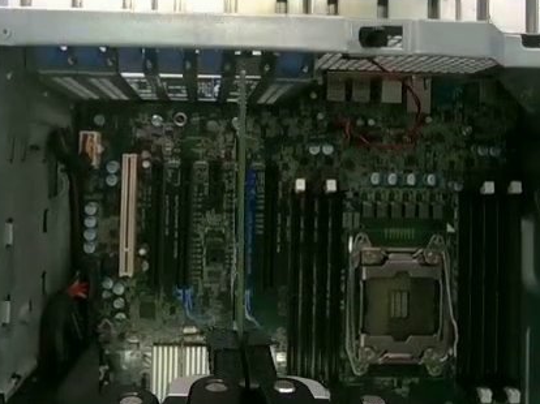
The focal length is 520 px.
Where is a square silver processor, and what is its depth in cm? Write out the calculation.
Position in the image: (401, 308)
Endpoints: (401, 248), (401, 364)
Size in the image = 364 - 248 = 116 px
Real size ~ 8.4 cm
Depth = focal length * real size / size in the image = 520 * 8.4 / 116 = 37.7 cm
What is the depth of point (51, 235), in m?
0.328
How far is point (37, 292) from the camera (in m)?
0.300
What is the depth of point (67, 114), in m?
0.351
